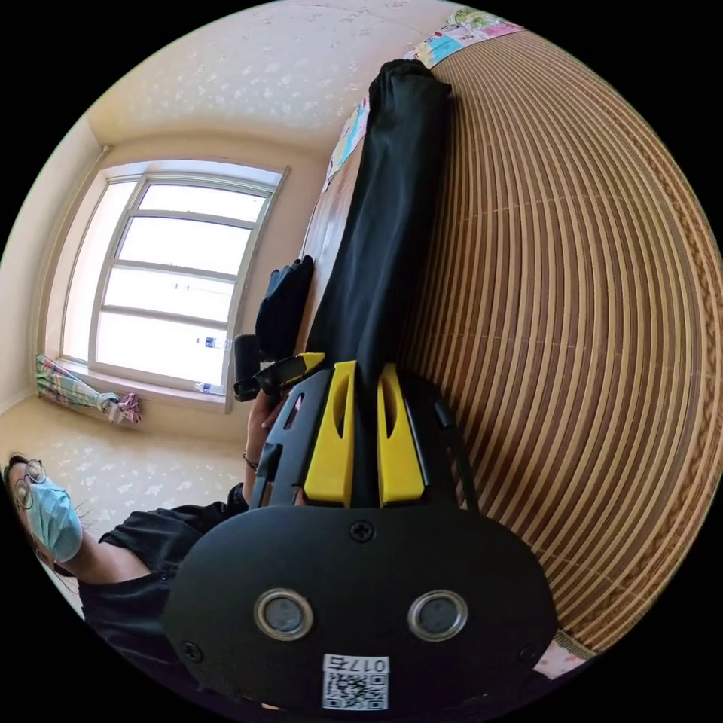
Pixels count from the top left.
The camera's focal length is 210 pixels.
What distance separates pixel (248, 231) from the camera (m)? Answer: 1.383
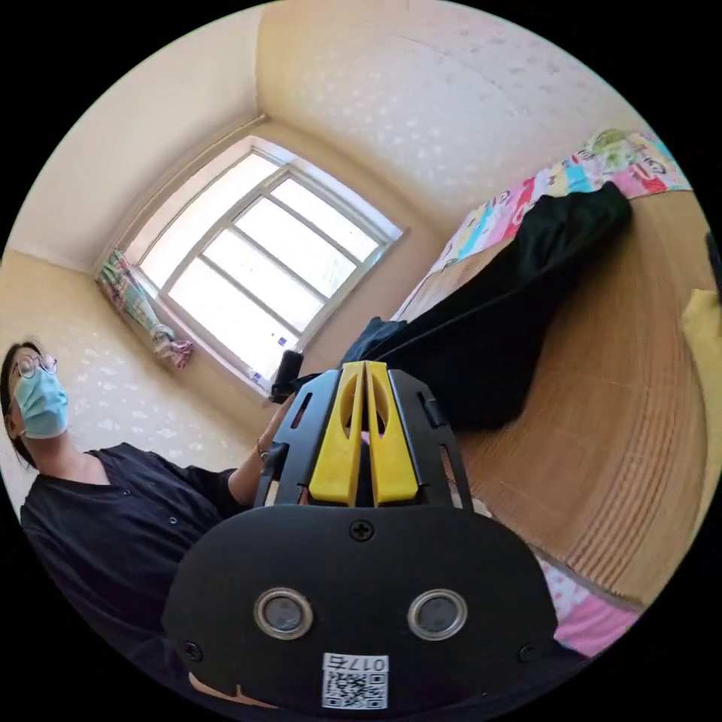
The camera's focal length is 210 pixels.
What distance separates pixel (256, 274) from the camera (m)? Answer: 1.619
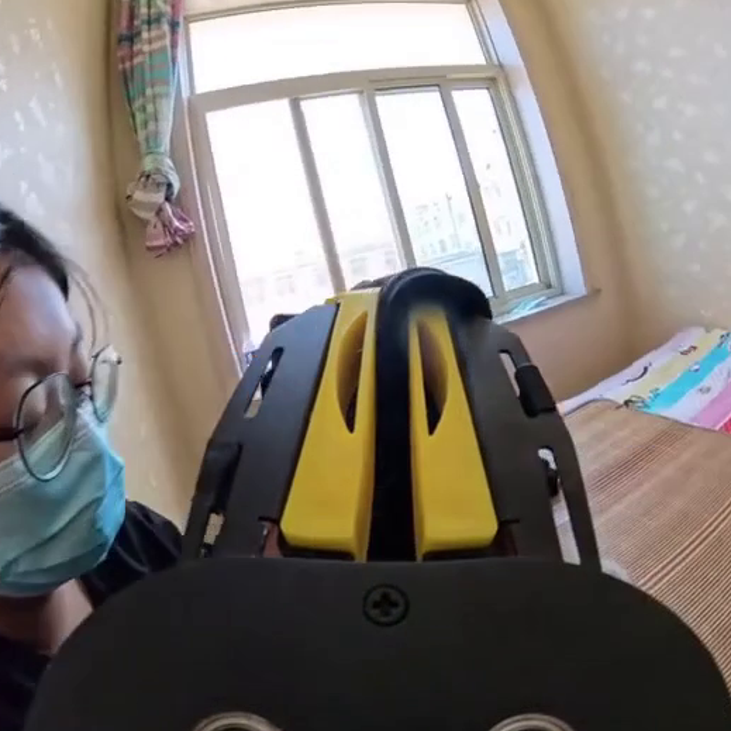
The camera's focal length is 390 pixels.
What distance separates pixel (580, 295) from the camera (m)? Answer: 1.986
